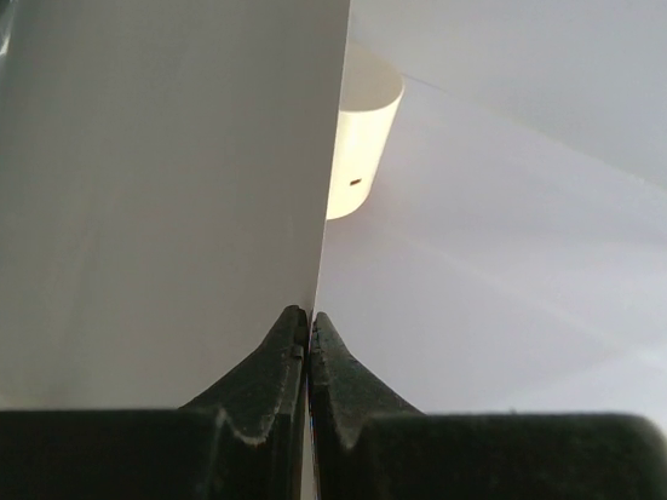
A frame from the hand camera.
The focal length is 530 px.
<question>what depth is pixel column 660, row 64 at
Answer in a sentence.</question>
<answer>The picture puts pixel column 660, row 64 at a depth of 57.9cm.</answer>
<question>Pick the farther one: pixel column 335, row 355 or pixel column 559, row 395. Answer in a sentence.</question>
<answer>For pixel column 335, row 355 versus pixel column 559, row 395, the deeper object is pixel column 559, row 395.</answer>
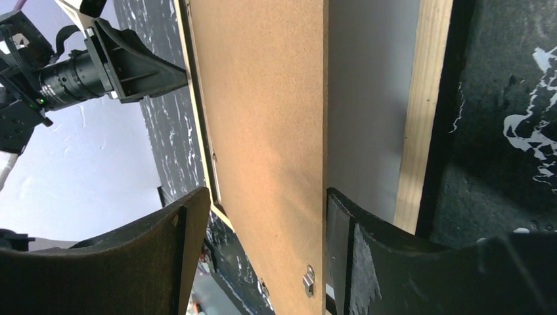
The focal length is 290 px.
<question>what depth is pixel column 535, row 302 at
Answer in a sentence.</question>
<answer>The picture puts pixel column 535, row 302 at a depth of 3.2cm.</answer>
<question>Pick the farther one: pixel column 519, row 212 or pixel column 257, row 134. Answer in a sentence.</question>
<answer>For pixel column 519, row 212 versus pixel column 257, row 134, the deeper object is pixel column 257, row 134.</answer>
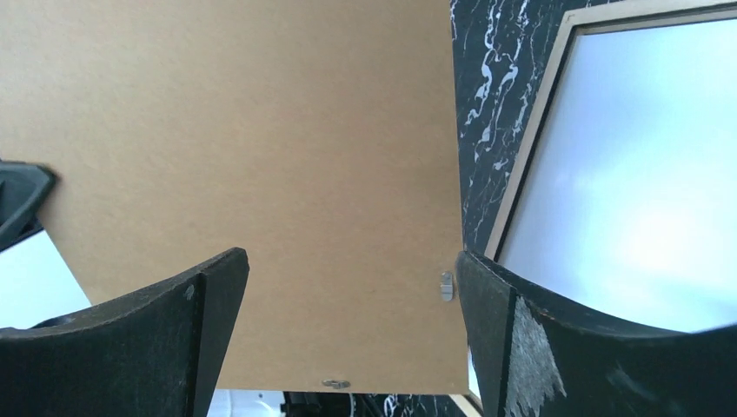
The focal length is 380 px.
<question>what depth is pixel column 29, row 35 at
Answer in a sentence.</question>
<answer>The picture puts pixel column 29, row 35 at a depth of 20.7cm.</answer>
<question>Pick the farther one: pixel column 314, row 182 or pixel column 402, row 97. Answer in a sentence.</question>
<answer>For pixel column 314, row 182 versus pixel column 402, row 97, the deeper object is pixel column 314, row 182.</answer>
